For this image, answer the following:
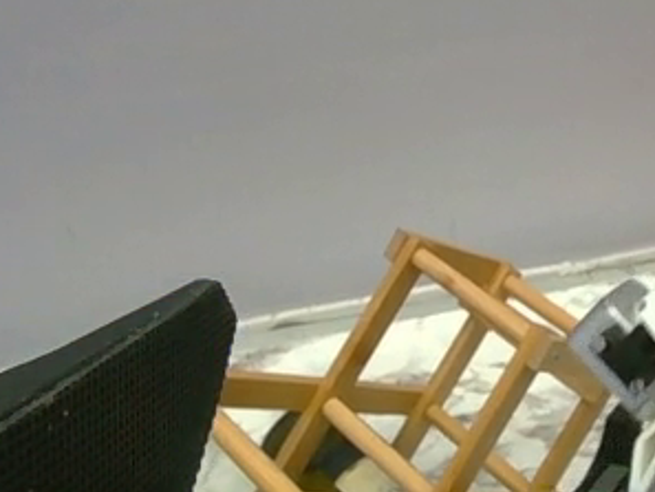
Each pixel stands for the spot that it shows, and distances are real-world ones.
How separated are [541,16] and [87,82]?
1.107ft

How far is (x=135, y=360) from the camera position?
0.12 meters

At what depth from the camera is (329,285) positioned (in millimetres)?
882

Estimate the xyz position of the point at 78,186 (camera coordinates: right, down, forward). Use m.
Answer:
(-0.184, -0.047, 0.784)

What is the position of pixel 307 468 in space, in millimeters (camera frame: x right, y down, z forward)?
(-9, 136, 615)

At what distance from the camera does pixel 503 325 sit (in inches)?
20.82

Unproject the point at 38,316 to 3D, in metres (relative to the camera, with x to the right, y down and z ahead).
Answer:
(-0.231, 0.056, 0.864)

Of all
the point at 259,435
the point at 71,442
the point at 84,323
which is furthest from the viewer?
the point at 84,323

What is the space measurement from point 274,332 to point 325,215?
4.83 inches

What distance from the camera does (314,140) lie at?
0.78m

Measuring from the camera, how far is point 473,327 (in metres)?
0.66

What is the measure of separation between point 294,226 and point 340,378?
10.31 inches

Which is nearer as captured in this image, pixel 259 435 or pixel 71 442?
pixel 71 442

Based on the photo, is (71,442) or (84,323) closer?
(71,442)

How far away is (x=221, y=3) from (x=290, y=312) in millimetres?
307

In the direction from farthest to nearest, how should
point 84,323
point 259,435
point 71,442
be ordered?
point 84,323 → point 259,435 → point 71,442

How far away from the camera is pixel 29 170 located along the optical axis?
30.34 inches

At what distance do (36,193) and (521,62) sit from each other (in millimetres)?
384

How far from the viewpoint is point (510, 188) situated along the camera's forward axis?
0.83 m

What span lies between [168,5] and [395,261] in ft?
0.84

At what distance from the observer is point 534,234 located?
872 mm

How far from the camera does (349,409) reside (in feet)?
2.04
